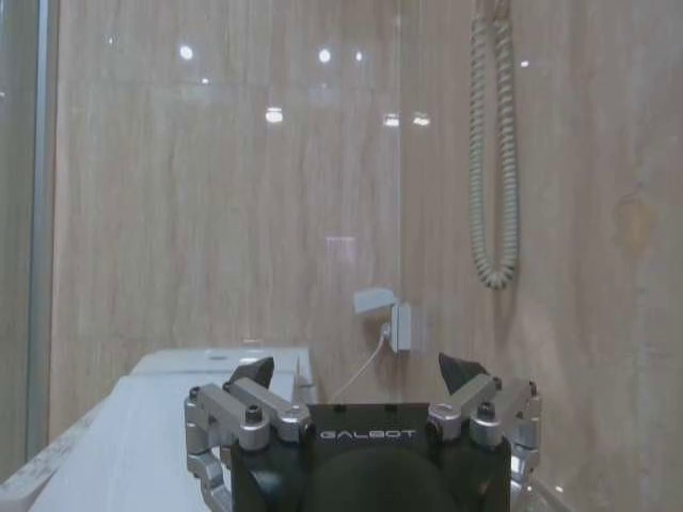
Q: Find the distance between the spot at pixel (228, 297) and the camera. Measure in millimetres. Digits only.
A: 1025
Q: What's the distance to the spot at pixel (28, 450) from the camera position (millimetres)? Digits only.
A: 956
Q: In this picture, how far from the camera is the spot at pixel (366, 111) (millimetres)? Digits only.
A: 1086
